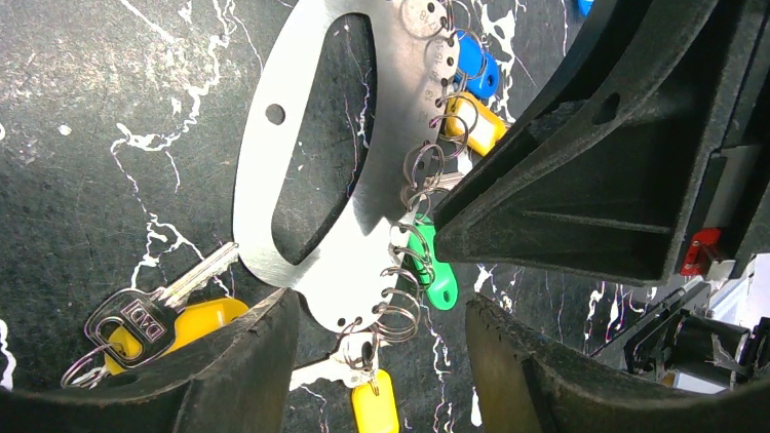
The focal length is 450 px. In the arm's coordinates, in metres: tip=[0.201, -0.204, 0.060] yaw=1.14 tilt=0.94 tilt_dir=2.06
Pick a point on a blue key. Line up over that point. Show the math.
Blue key: pixel (472, 55)
Going straight down, the gripper lands at: (311, 273)
Offset right in the image ≈ 0.091 m
Offset up in the image ≈ 0.098 m
Image right, in the arm's axes = (cos(yaw), sin(yaw)) = (cos(1.14), sin(1.14)) = (0.418, 0.909)
Image up, in the arm's axes = (-sin(yaw), cos(yaw)) = (-0.909, 0.418)
Move = offset right · image right + offset up · image up = 0.091 · (0.418, 0.909) + 0.098 · (-0.909, 0.418) = (-0.051, 0.124) m
New position = tip + move = (0.201, -0.204) + (-0.051, 0.124) = (0.150, -0.080) m
Distance to move = √((-0.051)² + 0.124²) = 0.134 m
Already lined up (within 0.02 m)? 0.134 ≥ 0.02, so no
